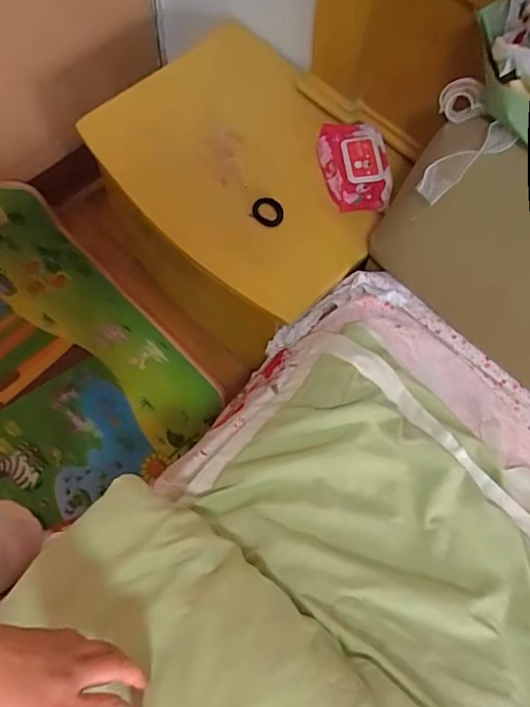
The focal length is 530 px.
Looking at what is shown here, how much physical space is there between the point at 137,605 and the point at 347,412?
342 mm

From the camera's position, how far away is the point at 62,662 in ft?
1.369

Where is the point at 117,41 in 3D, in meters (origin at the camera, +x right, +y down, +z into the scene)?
(-0.300, -0.636, 1.089)

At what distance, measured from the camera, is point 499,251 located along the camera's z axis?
729 mm

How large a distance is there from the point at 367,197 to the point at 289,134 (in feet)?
0.617

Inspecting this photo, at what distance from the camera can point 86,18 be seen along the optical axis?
999 millimetres

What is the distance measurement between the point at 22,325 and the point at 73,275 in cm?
16.9

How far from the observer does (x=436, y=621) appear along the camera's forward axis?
1.918 ft

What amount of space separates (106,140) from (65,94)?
357 millimetres

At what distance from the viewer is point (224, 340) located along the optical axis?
1318mm

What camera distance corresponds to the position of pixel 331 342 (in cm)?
78.8

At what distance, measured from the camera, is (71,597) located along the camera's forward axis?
540 millimetres

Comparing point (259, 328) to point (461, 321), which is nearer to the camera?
point (461, 321)

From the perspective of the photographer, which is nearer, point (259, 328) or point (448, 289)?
point (448, 289)

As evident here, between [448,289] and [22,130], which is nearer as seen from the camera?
[448,289]

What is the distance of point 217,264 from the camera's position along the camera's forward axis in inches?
37.59

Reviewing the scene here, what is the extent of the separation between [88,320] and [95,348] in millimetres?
70

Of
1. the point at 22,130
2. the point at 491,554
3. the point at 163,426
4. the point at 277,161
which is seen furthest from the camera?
the point at 22,130

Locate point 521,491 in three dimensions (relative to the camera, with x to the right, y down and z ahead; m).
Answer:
(0.359, 0.193, 0.747)

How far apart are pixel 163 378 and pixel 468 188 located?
2.616 feet

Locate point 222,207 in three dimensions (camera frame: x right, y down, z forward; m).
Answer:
(-0.075, -0.254, 0.932)

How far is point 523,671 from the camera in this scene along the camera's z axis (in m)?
0.606

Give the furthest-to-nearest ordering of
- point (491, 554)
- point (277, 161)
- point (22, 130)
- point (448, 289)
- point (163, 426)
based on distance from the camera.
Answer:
point (22, 130) > point (163, 426) > point (277, 161) > point (448, 289) > point (491, 554)
